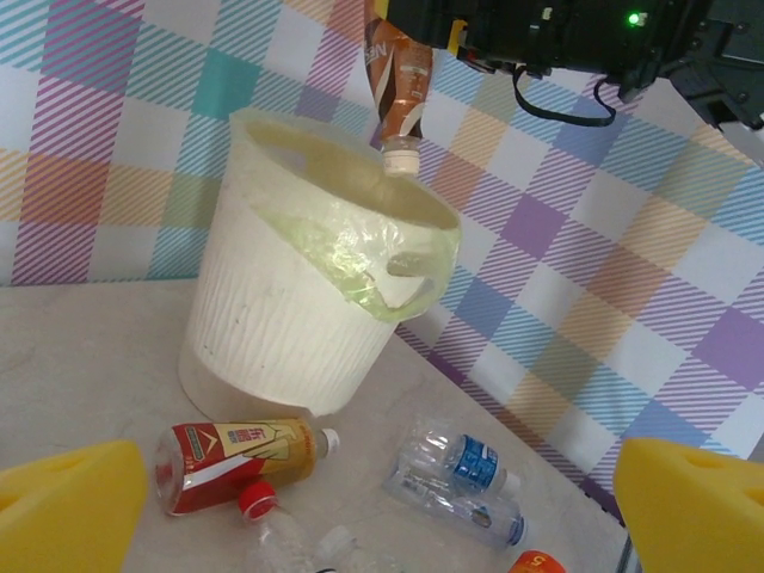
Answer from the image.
As seen in the frame, should the red-and-gold labelled bottle be carried up or down to reach the thin greenish liner?
A: up B: down
A: up
gripper too close to the thin greenish liner. which way should it move sideways, left or right?
A: left B: right
B: right
To get to the bin at (287, 322), what vertical direction in the photo does the red-and-gold labelled bottle need to move in?
A: up B: down
A: up
If the robot moves its gripper to the right, does the gripper move toward the bin at (287, 322)?
A: Yes B: No
B: No
In this wrist camera shot, should the red-and-gold labelled bottle be moved to the right or to the left to line up with the gripper?
A: left B: right
B: right
